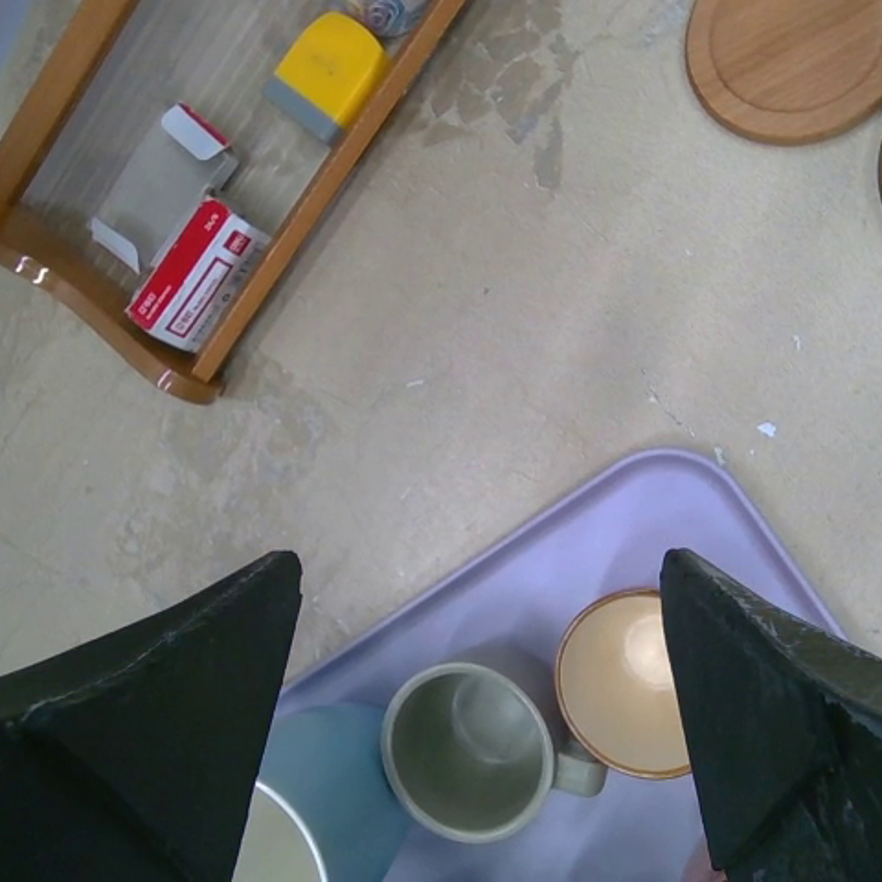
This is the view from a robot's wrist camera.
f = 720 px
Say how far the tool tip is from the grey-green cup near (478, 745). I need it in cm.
about 19.1 cm
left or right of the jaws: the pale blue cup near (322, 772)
left
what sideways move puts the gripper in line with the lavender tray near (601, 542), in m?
0.044 m to the right
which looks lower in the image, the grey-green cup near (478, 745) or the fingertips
the grey-green cup near (478, 745)
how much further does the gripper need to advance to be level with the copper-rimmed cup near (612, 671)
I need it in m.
about 0.032 m
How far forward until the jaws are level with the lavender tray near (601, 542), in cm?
about 9.3 cm
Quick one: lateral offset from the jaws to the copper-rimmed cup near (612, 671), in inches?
1.7 in to the right
